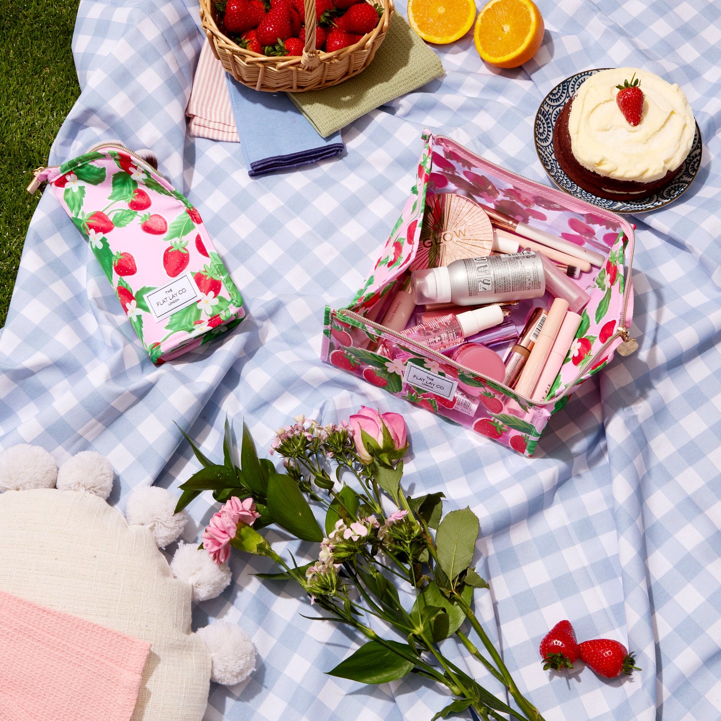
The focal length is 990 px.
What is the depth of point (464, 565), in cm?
87.2
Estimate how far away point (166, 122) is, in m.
1.057
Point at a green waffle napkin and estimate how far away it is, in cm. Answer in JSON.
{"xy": [372, 82], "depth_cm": 108.5}
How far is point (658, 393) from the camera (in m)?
1.000
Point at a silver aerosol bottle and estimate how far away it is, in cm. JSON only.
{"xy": [481, 280], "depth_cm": 93.8}
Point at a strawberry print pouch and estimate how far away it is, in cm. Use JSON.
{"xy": [447, 374], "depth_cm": 91.3}
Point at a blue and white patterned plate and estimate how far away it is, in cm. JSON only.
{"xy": [578, 192], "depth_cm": 102.9}
